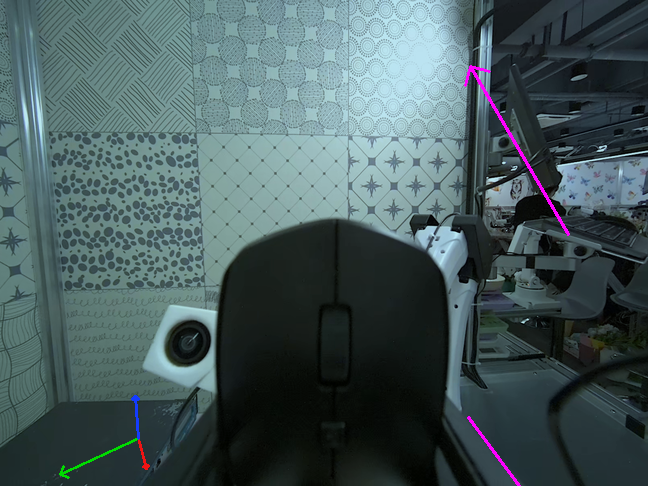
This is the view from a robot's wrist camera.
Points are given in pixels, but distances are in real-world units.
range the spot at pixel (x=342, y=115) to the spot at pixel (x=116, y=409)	0.791 m
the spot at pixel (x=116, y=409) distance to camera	0.591 m
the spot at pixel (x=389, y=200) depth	0.699 m
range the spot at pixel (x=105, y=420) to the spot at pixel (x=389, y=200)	0.761 m
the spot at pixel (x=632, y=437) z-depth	0.538 m
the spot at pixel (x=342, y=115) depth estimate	0.660 m
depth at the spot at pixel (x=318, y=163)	0.670 m
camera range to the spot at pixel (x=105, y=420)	0.561 m
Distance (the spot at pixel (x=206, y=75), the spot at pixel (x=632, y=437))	1.152 m
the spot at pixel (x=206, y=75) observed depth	0.628 m
